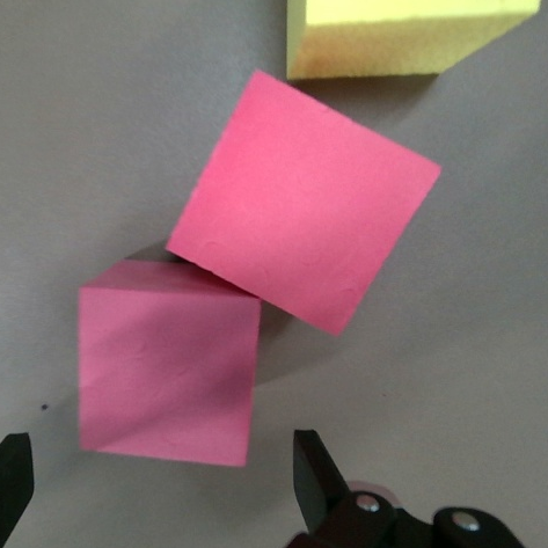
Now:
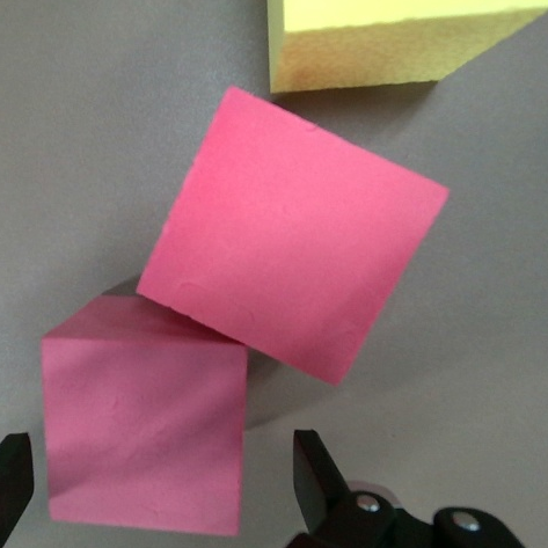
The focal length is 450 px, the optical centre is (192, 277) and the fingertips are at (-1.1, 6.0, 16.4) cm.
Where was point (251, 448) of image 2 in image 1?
[259, 401]
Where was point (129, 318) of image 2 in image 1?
[154, 276]
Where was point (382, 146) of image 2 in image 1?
[387, 131]
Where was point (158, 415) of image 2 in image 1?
[181, 358]
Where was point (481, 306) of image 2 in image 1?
[468, 280]
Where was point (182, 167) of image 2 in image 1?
[205, 143]
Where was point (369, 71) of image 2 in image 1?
[377, 62]
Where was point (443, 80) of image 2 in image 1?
[443, 73]
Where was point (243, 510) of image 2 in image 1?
[251, 449]
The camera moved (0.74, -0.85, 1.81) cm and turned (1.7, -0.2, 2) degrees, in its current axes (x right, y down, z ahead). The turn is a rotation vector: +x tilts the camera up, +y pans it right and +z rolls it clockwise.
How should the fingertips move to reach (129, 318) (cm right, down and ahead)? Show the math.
Match in image 1: (154, 276)
Lens distortion: small
Corrected for the turn = (154, 276) rotated by (-1.7, 0.2, -2) degrees = (156, 291)
Shift in x = 156 - 129 = 27 px
Pixels from centre = 156 - 192 = -36 px
Depth = (focal length * move right - pixels from centre * move ahead) / shift = (450 * 0.74 - (-36) * 1.81) / 27 = (333 - (-65.16)) / 27 = 398.16 / 27 = 14.7 cm
Right of the camera = (x - centre x) * depth / focal length = (129 - 192) * 14.7 / 450 = -2.1 cm
Down from the camera = (y - centre y) * depth / focal length = (318 - 277) * 14.7 / 450 = 1.3 cm
Offset = (right, down, depth) - fingertips = (-2.1, 1.3, 14.7) - (-1.1, 6.0, 16.4) = (-1.0, -4.7, -1.7) cm
Is that point where the fingertips would close? no
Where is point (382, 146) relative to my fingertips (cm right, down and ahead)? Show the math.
Match in image 1: (387, 131)
Lens distortion: small
Corrected for the turn = (387, 131) rotated by (-1.7, 0.2, -2) degrees = (382, 139)
Shift in y = 139 - 146 = -7 px, too small to triangulate
Estimated depth ~ 16.5 cm
Right of the camera = (x - centre x) * depth / focal length = (382 - 192) * 16.5 / 450 = 7.0 cm
Down from the camera = (y - centre y) * depth / focal length = (146 - 277) * 16.5 / 450 = -4.8 cm
Offset = (right, down, depth) - fingertips = (7.0, -4.8, 16.5) - (-1.1, 6.0, 16.4) = (8.1, -10.8, 0.1) cm
Is that point where the fingertips would close? no
